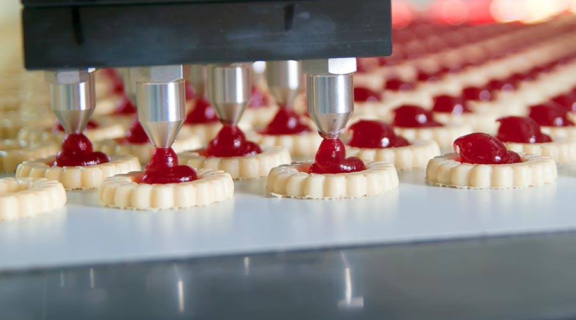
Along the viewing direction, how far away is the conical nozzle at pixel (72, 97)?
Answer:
24.0 in.
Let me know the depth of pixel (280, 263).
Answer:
The depth is 18.6 in.
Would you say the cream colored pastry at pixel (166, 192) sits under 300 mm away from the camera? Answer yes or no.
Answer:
no
